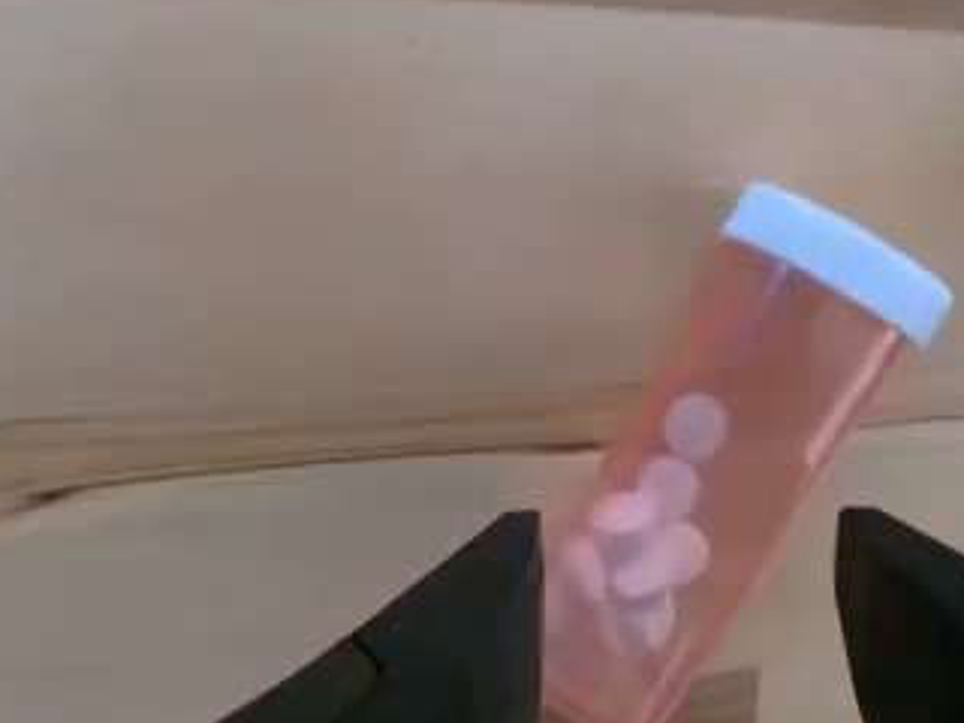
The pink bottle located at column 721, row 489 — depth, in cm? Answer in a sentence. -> Measured from the camera, the pink bottle located at column 721, row 489 is 12.2 cm away.
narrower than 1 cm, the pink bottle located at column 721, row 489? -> no
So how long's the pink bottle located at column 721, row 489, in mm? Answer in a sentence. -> In the real world, the longest dimension of the pink bottle located at column 721, row 489 is about 72 mm.
